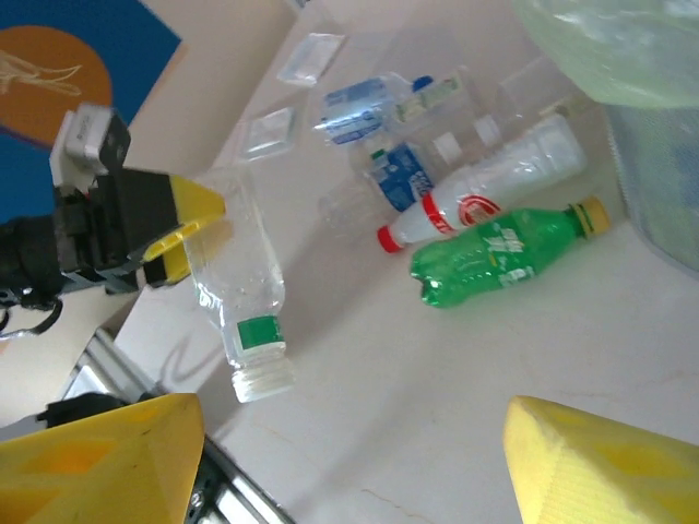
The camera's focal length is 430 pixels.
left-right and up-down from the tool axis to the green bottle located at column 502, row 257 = Right 12.1 centimeters; down 7.9 centimeters
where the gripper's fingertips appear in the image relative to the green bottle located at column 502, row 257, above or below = Below
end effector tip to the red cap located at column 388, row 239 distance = 36.3 centimeters
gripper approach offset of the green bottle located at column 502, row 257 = 24.2 centimeters
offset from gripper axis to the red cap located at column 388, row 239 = Right 3.8 centimeters; down 10.9 centimeters
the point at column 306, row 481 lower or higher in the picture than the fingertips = Lower
